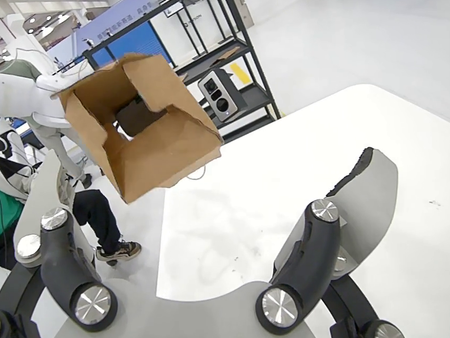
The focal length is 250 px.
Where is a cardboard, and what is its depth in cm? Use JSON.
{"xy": [181, 140], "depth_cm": 17.5}
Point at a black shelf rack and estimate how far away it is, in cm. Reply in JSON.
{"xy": [256, 102], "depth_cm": 147.7}
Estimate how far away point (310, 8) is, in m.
3.728
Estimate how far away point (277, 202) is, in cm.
48.3
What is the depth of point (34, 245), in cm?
8.3
